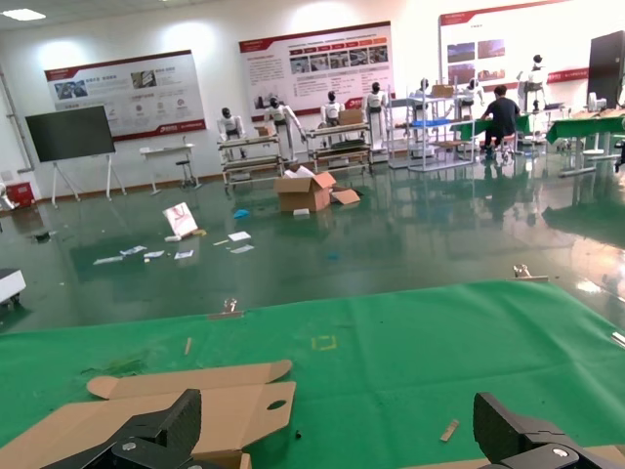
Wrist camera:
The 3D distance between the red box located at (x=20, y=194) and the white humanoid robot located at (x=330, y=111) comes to 519.3cm.
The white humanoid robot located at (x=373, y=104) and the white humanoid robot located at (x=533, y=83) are 260.3cm apart.
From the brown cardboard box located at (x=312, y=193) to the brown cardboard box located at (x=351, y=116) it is 287.3cm.
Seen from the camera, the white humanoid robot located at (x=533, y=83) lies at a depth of 617.9cm.
